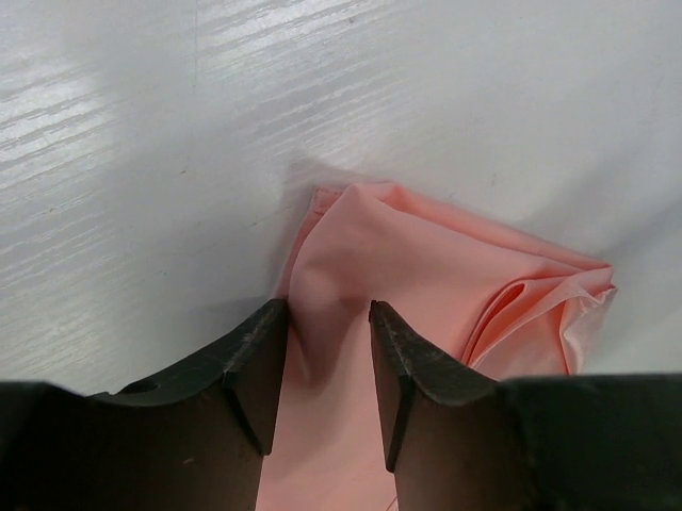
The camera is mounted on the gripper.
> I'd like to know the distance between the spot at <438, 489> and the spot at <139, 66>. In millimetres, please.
120 mm.
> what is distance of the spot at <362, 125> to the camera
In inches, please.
5.5 in.
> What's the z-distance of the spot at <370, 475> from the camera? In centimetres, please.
19.6 cm.
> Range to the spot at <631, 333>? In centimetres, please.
25.6 cm.
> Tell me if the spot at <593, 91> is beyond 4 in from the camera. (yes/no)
Yes.
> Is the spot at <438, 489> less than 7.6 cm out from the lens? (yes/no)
Yes.
